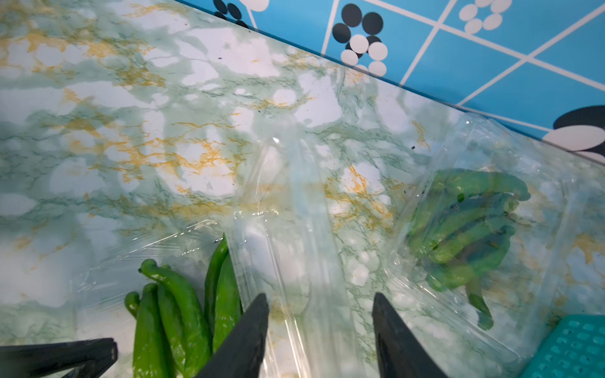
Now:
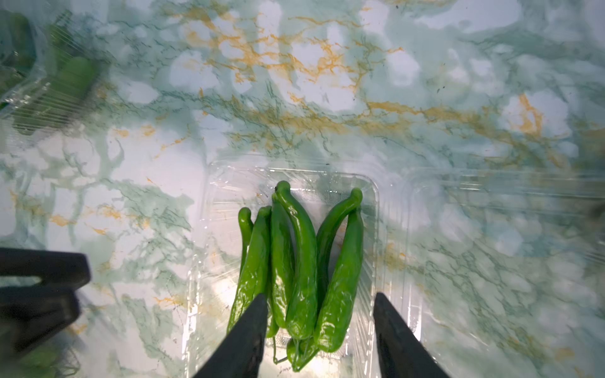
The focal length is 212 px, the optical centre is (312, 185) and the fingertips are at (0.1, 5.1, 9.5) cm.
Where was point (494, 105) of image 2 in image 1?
[335, 175]
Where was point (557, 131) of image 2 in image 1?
[376, 188]
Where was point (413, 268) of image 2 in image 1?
[295, 315]
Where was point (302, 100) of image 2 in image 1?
[189, 190]
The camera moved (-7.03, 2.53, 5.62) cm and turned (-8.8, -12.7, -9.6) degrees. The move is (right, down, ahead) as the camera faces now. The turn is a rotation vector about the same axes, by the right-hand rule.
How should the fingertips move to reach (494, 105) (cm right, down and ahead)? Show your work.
In image 1: (335, 175)
Lens distortion: small
Without the rotation = (335, 175) rotated by (8.8, 12.7, 9.6) degrees = (390, 149)
Parallax in x = 390 - 494 = -104 px
Pixels from centre = 390 - 312 = 78 px
Depth = (focal length * move right - pixels from centre * move ahead) / parallax = (212 * (-7.03) - 78 * 5.62) / (-104) = (-1490.36 - 438.36) / (-104) = -1928.72 / (-104) = 18.5 cm
Right of the camera ≈ 15.9 cm
Down from the camera ≈ -6.6 cm
Offset = (right, down, depth) - fingertips = (15.9, -6.6, 18.5) - (0.1, 5.1, 9.5) = (15.8, -11.7, 9.0) cm
If I closed now, would that point be between the fingertips? no
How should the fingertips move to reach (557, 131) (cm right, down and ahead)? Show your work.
In image 1: (376, 188)
Lens distortion: small
Without the rotation = (376, 188) rotated by (8.8, 12.7, 9.6) degrees = (434, 170)
Parallax in x = 434 - 557 = -123 px
Pixels from centre = 434 - 312 = 122 px
Depth = (focal length * move right - pixels from centre * move ahead) / parallax = (212 * (-7.03) - 122 * 5.62) / (-123) = (-1490.36 - 685.64) / (-123) = -2176 / (-123) = 17.7 cm
Right of the camera ≈ 20.6 cm
Down from the camera ≈ -4.2 cm
Offset = (right, down, depth) - fingertips = (20.6, -4.2, 17.7) - (0.1, 5.1, 9.5) = (20.5, -9.3, 8.2) cm
If I closed now, would that point be between the fingertips? no
